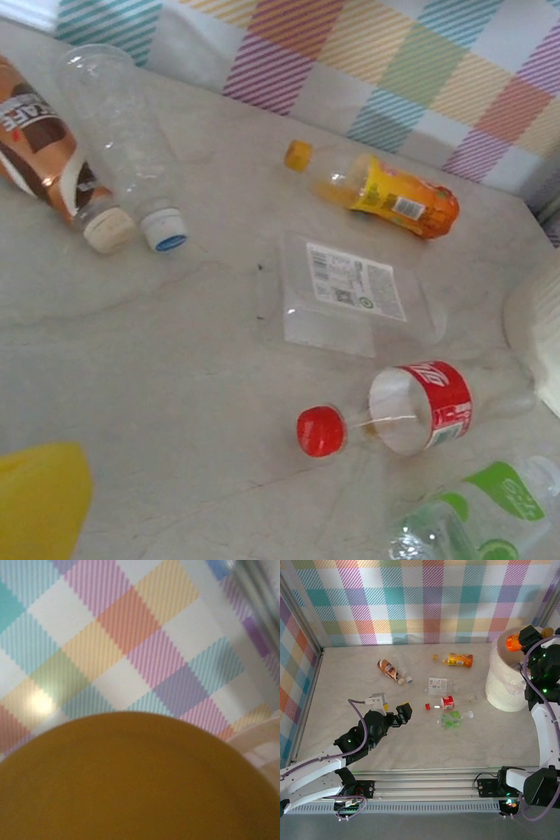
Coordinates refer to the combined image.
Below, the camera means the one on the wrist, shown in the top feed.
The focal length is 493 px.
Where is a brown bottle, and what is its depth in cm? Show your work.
Position in the image: (12, 125)
Edge pixels: (0, 172), (58, 116)
Apparent size = sqrt((58 - 0)^2 + (172 - 116)^2) = 81 px
Real size ≈ 5.4 cm
Distance = focal length * real size / apparent size = 493 * 5.4 / 81 = 32.9 cm
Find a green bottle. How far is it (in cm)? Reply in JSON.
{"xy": [478, 519], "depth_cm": 29.3}
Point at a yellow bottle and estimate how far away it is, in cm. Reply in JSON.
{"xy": [381, 196], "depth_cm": 52.2}
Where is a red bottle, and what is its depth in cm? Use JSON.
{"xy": [419, 406], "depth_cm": 33.1}
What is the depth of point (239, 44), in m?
0.54
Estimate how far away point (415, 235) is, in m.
0.59
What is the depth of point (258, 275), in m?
0.41
